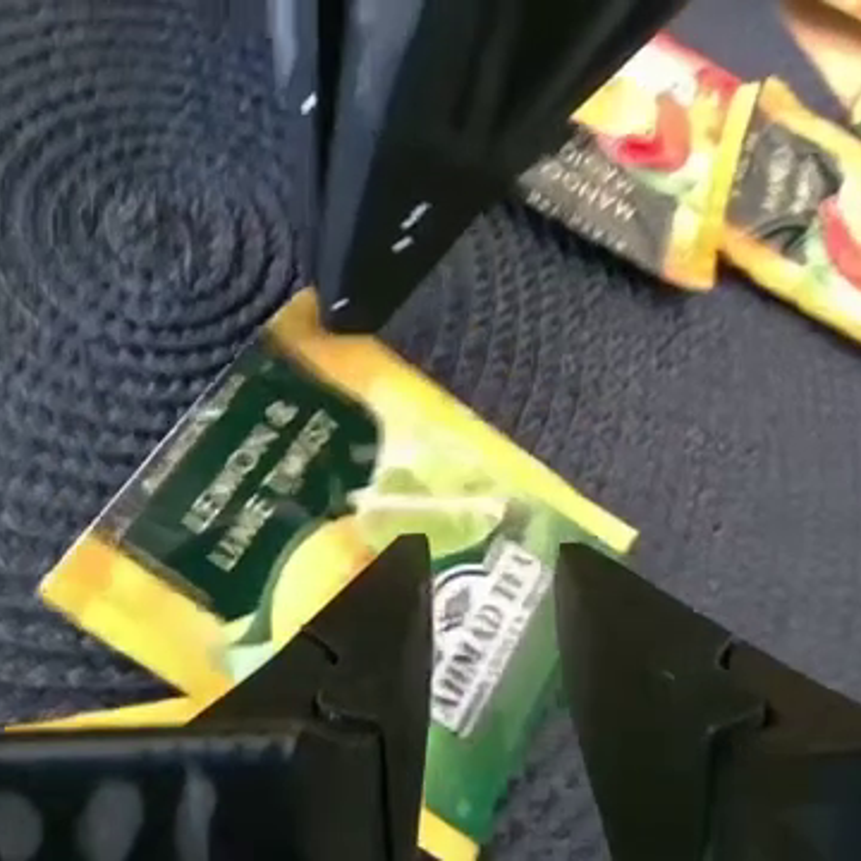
Report the horizontal and vertical correction that brings the gripper in line with the yellow-green tea sachet at [307, 503].
3.1 centimeters to the left and 0.0 centimeters up in the gripper's own frame.
Along the direction of approach, how far does the yellow-green tea sachet at [307, 503] lie ahead of the tips?
The yellow-green tea sachet at [307, 503] is 2.3 centimeters ahead.
